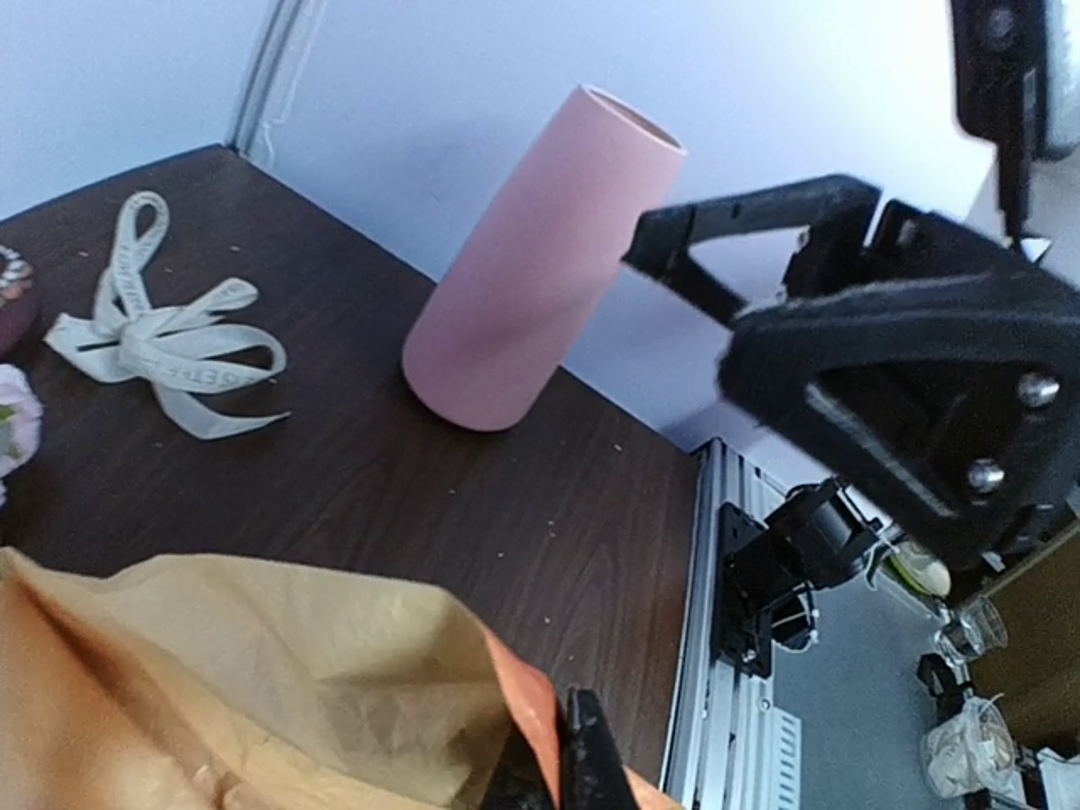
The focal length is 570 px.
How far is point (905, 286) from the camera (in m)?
0.086
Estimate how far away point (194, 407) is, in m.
0.317
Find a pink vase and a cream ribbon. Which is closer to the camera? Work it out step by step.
Pink vase: pixel (496, 328), depth ≈ 40.2 cm
Cream ribbon: pixel (166, 345), depth ≈ 33.0 cm
Comparison: 33.0 < 40.2
Closer to the camera: cream ribbon
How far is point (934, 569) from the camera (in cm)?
73.8
